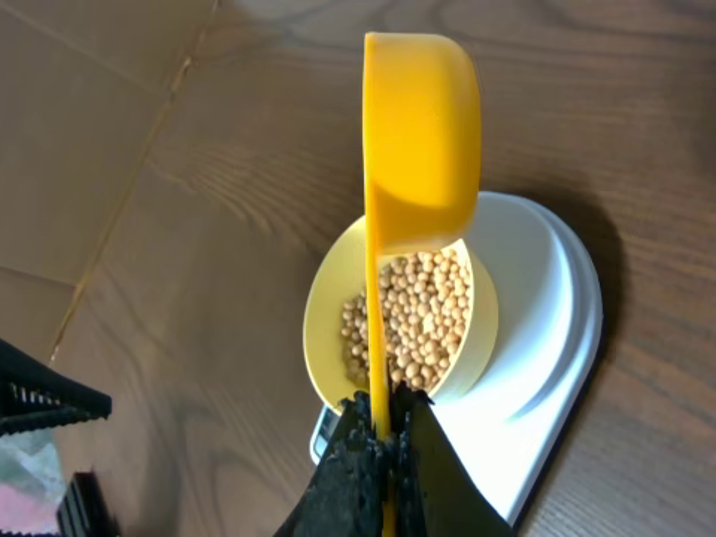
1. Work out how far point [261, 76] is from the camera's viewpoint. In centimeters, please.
Point [261, 76] sits about 64.7 centimeters away.
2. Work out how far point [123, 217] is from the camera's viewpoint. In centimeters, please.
Point [123, 217] sits about 85.9 centimeters away.
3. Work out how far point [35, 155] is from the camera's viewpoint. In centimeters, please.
Point [35, 155] sits about 80.4 centimeters away.
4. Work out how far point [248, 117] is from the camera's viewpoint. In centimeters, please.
Point [248, 117] sits about 63.4 centimeters away.
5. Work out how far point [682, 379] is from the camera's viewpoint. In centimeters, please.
Point [682, 379] sits about 22.2 centimeters away.
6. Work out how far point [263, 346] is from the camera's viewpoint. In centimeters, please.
Point [263, 346] sits about 46.1 centimeters away.
